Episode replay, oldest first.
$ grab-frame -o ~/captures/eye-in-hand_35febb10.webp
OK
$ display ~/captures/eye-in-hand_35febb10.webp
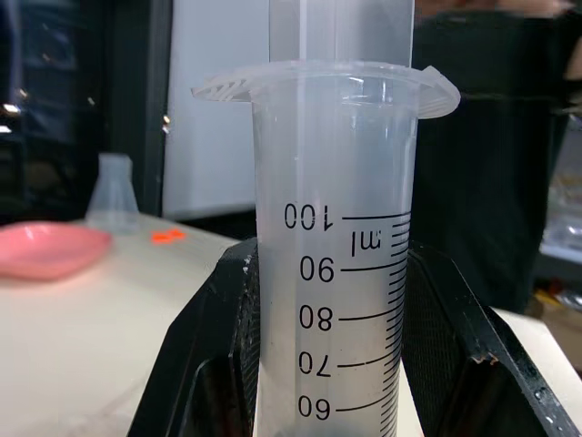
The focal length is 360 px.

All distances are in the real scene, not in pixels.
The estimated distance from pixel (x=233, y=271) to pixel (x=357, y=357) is 32 mm.
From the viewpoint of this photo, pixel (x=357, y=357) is 76 mm away.
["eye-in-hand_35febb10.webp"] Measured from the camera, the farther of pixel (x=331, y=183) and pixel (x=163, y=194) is pixel (x=163, y=194).
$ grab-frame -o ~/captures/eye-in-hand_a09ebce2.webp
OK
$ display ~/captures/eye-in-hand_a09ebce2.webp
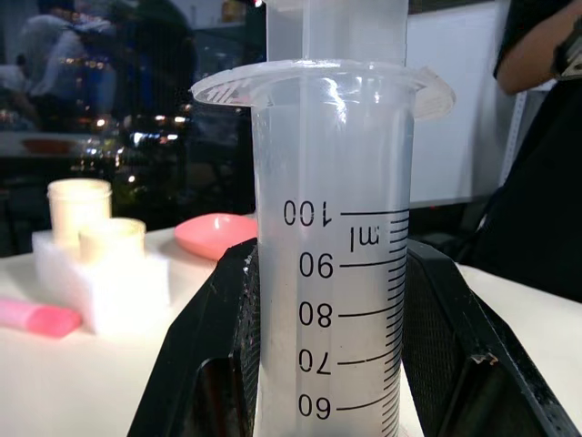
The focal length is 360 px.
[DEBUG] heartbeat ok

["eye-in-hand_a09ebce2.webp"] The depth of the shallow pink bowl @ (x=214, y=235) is 579 mm.
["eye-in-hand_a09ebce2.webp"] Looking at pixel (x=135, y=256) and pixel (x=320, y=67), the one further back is pixel (x=135, y=256).
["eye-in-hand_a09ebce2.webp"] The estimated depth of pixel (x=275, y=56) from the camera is 77 mm.
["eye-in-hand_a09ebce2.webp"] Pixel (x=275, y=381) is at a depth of 80 mm.
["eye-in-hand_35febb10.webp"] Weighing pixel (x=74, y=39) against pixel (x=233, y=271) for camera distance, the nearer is pixel (x=233, y=271).
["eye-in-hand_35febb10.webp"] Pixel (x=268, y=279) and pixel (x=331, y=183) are 26 mm apart.
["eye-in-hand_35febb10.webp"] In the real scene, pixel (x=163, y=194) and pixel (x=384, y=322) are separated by 1064 mm, point to point.
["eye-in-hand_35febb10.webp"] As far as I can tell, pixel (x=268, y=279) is 79 mm from the camera.
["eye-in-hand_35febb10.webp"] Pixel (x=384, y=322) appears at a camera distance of 76 mm.
